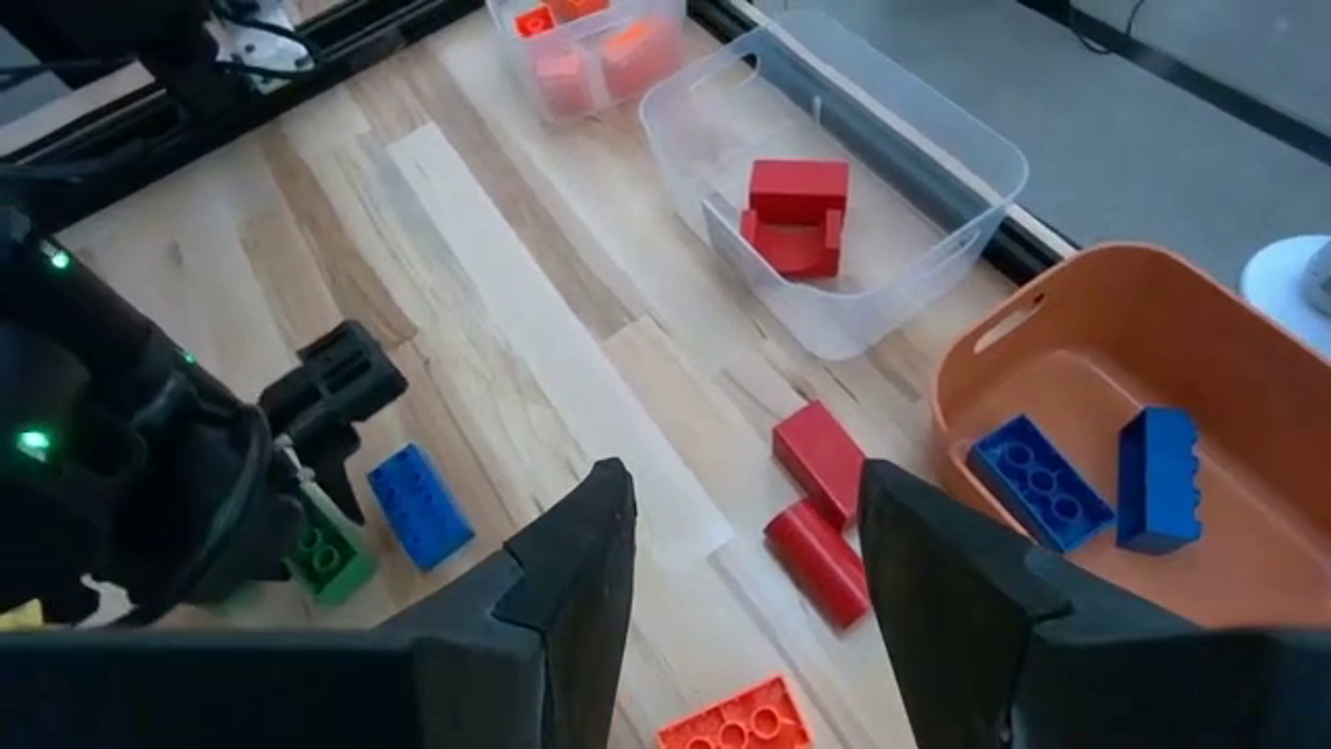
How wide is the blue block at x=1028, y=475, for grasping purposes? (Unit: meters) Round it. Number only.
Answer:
0.04
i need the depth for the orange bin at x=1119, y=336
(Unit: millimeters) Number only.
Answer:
355
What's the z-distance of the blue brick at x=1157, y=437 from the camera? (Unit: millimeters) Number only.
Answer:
319
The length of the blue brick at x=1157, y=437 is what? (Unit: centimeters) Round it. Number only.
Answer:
7
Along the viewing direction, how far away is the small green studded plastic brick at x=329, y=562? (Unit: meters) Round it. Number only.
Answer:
0.36
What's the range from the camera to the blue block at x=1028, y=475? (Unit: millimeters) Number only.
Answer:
319
